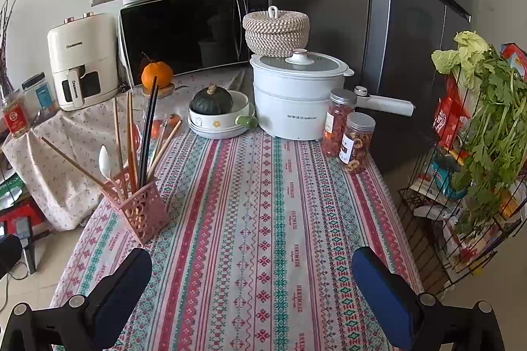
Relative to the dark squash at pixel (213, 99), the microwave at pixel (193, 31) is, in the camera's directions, 7.6 centimeters to the left, 23.8 centimeters up and 4.1 centimeters forward.
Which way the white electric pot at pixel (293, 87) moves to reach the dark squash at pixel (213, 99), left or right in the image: left.
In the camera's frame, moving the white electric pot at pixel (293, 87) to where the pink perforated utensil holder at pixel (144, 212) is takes 24.7 centimeters to the left, 23.7 centimeters down and 11.8 centimeters back.
